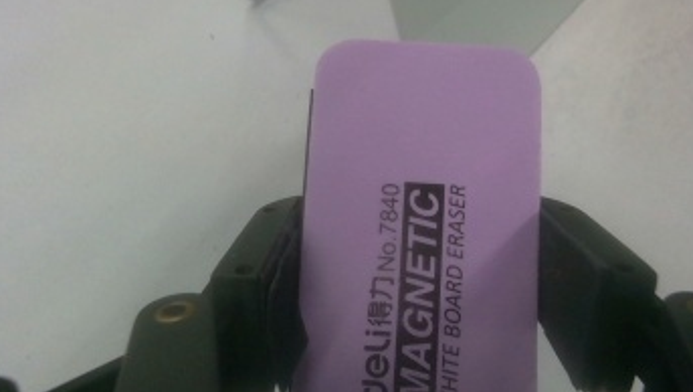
depth from camera for the spot at <79, 190>
Round it. 0.20 m
If I'm looking through this camera, how far away is the spot at <423, 77>? Round it. 0.09 m
Tell me the distance from the camera to the spot at <477, 21>. Round it. 0.24 m
Please report how much more distance separates the camera from the spot at <302, 7> than from the spot at <597, 229>. Round it. 0.17 m
Let me know the depth of the spot at <493, 59>. Round it. 0.09 m
